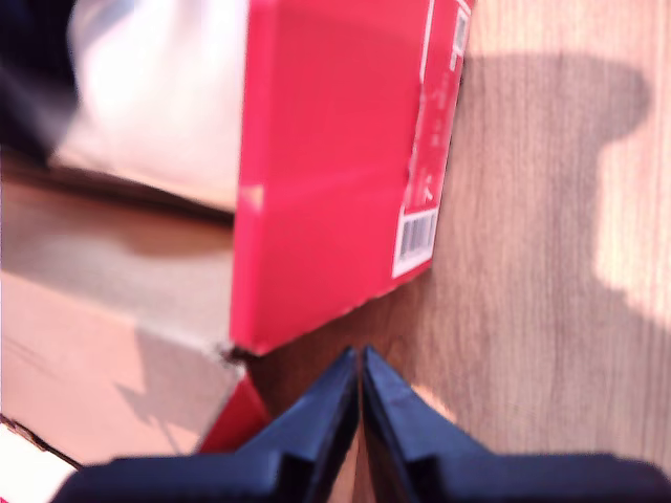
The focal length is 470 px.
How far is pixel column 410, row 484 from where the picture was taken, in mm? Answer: about 71 millimeters
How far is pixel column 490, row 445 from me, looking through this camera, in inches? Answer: about 7.4 inches
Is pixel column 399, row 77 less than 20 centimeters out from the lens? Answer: yes
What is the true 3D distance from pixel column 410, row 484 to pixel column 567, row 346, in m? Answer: about 0.120 meters
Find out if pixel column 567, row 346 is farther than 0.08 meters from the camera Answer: yes
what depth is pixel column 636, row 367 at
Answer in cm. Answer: about 15.9 centimeters
